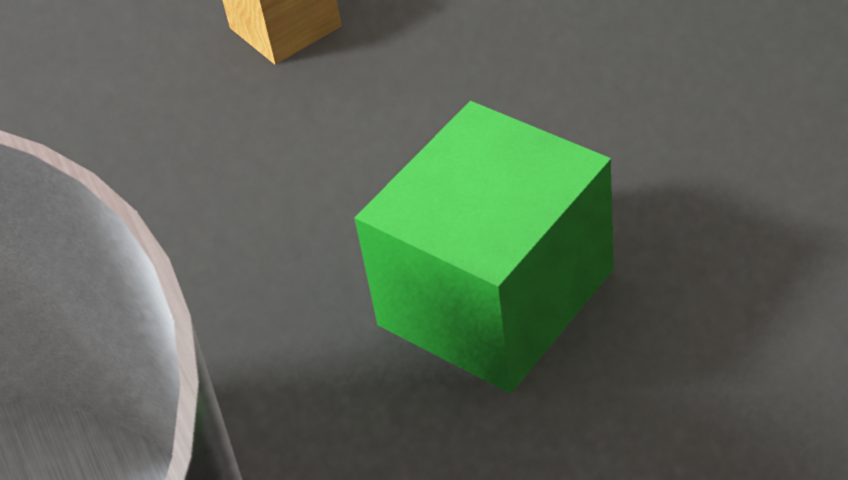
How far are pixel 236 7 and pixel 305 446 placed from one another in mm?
157

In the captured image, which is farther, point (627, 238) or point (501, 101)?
point (501, 101)

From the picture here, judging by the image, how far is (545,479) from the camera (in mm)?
333

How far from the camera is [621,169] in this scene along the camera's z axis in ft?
1.30

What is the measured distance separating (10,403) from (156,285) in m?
0.11

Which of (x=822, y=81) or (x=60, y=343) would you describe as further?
(x=822, y=81)

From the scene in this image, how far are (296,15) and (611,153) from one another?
0.349ft

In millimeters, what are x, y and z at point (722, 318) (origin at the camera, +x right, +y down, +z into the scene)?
(73, 19, 359)

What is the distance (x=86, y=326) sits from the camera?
0.33m

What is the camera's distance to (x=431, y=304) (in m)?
0.35

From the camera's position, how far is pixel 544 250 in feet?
1.10

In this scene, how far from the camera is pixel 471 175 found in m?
0.35

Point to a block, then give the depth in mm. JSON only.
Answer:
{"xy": [489, 243], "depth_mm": 331}

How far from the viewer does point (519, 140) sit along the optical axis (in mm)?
353

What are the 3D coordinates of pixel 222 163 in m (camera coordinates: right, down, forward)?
(-0.057, -0.022, 0.417)

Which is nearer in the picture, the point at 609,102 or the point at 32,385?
the point at 32,385

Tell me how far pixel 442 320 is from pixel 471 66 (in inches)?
4.39

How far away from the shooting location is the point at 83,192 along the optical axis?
280 millimetres
